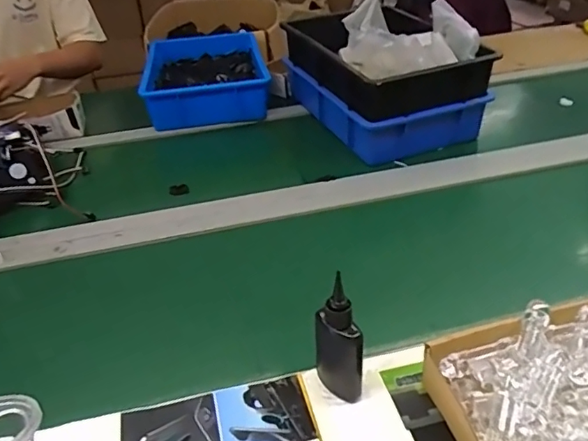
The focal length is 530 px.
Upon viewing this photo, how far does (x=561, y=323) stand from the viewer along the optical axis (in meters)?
0.552

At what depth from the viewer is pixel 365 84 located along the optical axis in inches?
33.57

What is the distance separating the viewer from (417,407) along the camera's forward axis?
52.9cm

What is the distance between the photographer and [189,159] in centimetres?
114.2

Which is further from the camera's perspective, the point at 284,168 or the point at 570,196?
the point at 284,168

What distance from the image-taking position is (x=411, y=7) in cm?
178.9

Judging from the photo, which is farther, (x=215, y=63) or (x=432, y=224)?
(x=215, y=63)

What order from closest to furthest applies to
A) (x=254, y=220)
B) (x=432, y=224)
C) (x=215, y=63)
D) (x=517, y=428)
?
(x=517, y=428) → (x=254, y=220) → (x=432, y=224) → (x=215, y=63)

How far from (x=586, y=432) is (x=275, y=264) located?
551 millimetres

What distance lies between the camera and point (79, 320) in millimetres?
859

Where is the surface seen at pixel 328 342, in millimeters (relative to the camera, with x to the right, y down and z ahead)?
(34, 121, 526)

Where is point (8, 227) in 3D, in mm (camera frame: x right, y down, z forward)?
(-470, 11, 860)

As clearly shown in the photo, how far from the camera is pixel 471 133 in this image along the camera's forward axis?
100.0 cm

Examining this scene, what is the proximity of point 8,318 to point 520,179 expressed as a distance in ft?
2.826

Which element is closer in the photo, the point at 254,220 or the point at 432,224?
the point at 254,220

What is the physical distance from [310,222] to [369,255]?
0.139 metres

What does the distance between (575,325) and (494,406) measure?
0.447 ft

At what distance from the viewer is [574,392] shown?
0.494 m

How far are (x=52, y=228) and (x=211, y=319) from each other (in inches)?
12.07

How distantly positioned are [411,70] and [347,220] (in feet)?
0.907

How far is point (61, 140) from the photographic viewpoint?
1.109 m

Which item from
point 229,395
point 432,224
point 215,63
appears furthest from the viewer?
point 215,63

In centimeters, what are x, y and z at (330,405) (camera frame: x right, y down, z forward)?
(3.6, 18.5, 53.3)
